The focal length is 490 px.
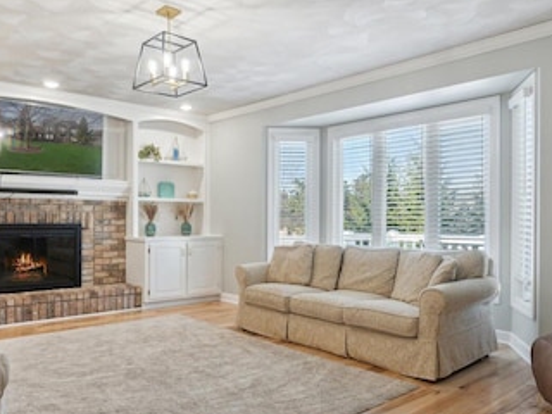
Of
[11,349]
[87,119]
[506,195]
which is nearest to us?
[11,349]

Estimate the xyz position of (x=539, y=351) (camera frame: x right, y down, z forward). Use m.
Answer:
(1.58, 0.88, 3.10)

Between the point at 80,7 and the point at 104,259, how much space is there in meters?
3.59

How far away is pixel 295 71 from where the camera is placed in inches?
198

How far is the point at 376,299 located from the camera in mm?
4251

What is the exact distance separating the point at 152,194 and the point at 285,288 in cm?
291

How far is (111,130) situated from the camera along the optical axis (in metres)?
6.36

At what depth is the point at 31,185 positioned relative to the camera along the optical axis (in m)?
5.43

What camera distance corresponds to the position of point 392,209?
18.2 ft

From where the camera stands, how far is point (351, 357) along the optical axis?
13.2 feet

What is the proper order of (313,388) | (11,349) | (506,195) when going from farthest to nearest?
(506,195), (11,349), (313,388)

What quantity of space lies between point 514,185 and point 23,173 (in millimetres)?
5008

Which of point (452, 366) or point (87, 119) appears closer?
point (452, 366)

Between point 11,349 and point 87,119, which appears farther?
point 87,119

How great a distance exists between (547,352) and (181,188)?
205 inches

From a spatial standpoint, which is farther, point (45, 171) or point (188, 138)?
point (188, 138)

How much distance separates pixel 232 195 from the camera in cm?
665

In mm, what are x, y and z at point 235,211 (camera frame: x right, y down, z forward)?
(-571, 66, 6596)

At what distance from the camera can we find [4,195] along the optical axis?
5.29m

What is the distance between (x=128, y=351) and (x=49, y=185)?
101 inches

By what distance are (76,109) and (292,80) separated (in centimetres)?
262

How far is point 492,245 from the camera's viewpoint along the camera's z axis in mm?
4773

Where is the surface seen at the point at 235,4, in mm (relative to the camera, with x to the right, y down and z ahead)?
(-292, -1379, 3403)
